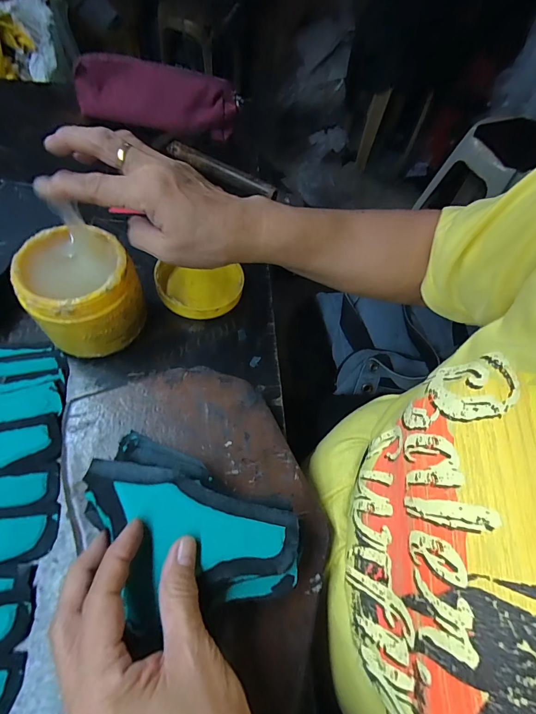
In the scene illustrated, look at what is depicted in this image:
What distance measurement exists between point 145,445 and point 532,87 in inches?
68.34

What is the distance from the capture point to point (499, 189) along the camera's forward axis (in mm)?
929

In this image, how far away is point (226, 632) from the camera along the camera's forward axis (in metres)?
0.238

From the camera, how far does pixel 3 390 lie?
31.8 centimetres

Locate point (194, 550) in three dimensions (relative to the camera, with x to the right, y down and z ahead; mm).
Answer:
(-44, 117, 219)

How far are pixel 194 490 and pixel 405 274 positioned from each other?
0.254 meters

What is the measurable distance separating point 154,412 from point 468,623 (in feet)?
0.829

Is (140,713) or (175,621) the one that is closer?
(140,713)

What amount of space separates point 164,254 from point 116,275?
0.181 feet

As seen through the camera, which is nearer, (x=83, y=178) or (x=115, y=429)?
(x=83, y=178)

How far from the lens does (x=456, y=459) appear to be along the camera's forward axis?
0.646 ft

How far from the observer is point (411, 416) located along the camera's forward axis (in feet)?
0.776

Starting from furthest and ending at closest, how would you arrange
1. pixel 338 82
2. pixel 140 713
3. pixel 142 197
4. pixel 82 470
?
pixel 338 82
pixel 82 470
pixel 142 197
pixel 140 713

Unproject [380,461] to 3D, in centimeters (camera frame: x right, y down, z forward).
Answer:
(8.2, 7.6, 26.4)

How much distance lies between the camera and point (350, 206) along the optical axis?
1.569 meters

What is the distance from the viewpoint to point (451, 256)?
0.288 metres

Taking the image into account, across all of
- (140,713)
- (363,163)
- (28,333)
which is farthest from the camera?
(363,163)

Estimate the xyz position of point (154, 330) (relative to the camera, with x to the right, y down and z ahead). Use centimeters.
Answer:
(-11.8, -2.7, 37.6)

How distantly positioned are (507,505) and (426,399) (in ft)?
0.243

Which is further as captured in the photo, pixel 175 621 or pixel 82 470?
pixel 82 470

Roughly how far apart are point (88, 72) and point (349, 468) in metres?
0.623

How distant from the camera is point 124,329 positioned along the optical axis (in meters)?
0.336

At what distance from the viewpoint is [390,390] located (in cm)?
51.2
